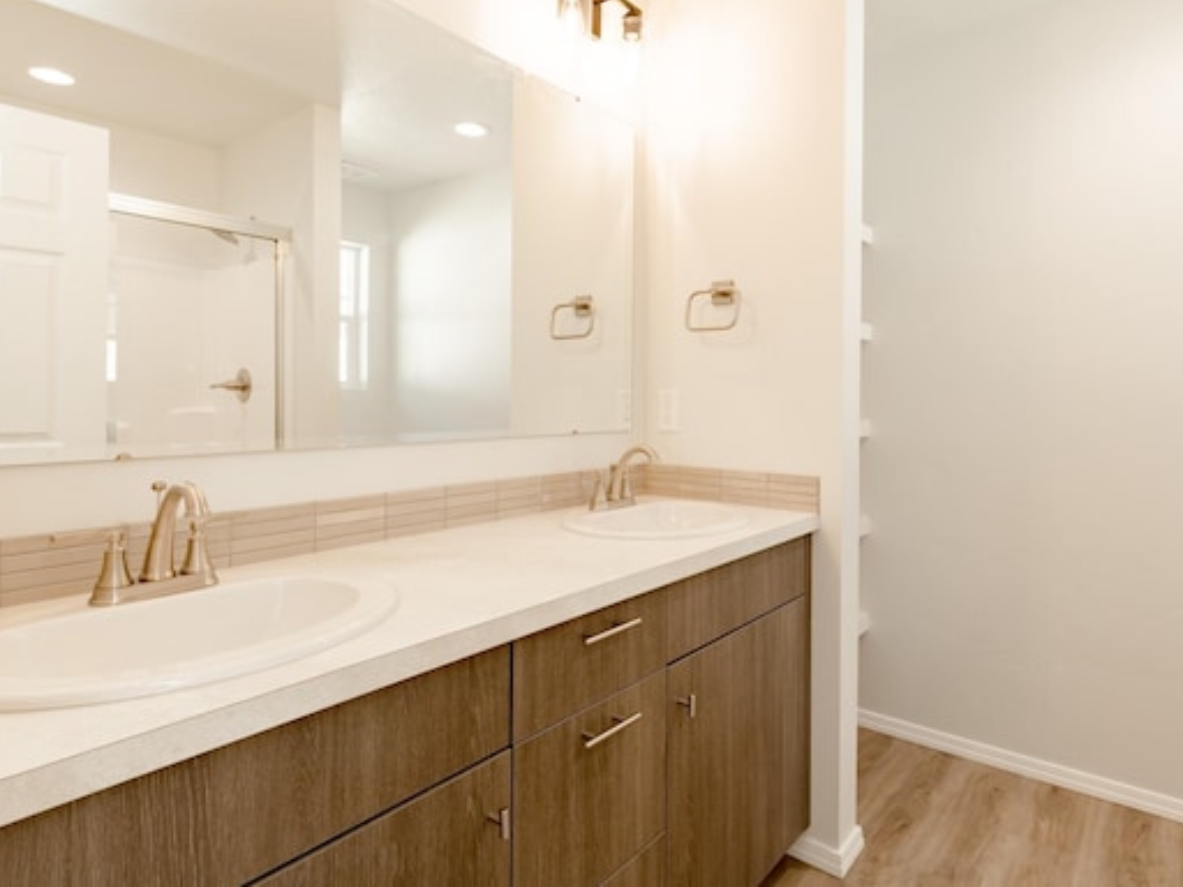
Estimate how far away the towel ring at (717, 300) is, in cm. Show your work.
Endpoints: (684, 307), (741, 307)
Real size ≈ 16.4 cm
Apparent size = 741 - 684 = 57 px
Focal length ≈ 710 px
Distance = focal length * real size / apparent size = 710 * 16.4 / 57 = 204.3 cm
